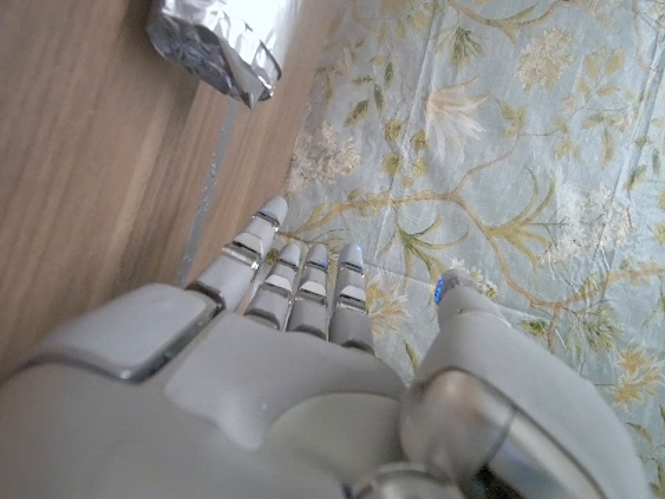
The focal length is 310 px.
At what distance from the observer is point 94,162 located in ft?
0.43

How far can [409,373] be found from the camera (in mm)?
502

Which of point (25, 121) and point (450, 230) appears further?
point (450, 230)

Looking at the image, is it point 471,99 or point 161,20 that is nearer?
point 161,20

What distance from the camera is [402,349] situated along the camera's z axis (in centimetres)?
50.1

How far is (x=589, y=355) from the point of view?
494 mm

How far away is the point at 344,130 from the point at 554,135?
0.32 meters

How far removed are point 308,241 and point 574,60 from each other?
47.9cm

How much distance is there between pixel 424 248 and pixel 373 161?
0.15 meters

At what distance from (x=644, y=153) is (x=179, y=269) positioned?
66.7 centimetres

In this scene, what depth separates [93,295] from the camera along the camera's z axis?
151mm

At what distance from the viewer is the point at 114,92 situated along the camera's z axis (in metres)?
0.13

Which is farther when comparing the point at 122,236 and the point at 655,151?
the point at 655,151

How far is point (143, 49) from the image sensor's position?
0.14 metres

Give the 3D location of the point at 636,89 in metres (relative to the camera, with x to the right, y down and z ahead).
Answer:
(0.463, -0.225, 0.476)

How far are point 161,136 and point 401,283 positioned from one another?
0.40 meters

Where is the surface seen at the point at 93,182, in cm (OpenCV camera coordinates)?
(-10.3, -2.7, 13.4)

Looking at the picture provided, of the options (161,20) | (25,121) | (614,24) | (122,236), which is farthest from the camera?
(614,24)

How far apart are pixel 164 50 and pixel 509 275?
20.15 inches

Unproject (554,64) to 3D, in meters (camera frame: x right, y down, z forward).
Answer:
(0.338, -0.259, 0.476)

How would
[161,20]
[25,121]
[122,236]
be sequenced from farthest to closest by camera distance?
[122,236] > [161,20] > [25,121]

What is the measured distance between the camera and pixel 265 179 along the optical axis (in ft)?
1.30

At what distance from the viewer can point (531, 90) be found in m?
0.48
